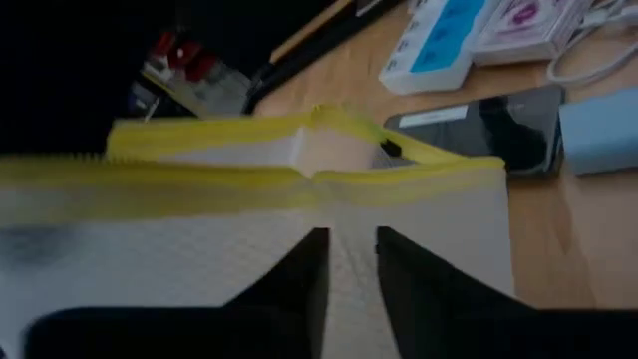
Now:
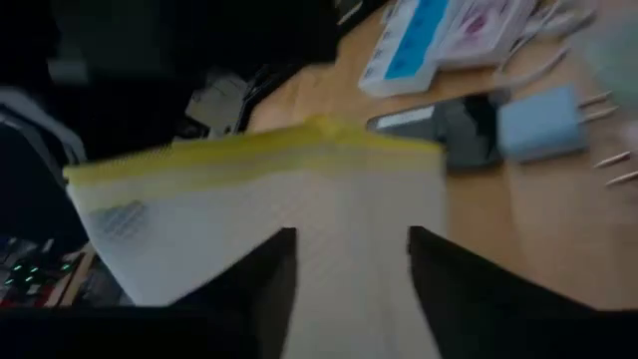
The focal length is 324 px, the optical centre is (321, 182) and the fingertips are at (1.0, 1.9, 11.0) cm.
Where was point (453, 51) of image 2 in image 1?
[494, 43]
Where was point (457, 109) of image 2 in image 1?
[497, 108]
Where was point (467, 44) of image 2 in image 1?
[512, 35]
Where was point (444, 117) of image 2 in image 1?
[478, 118]
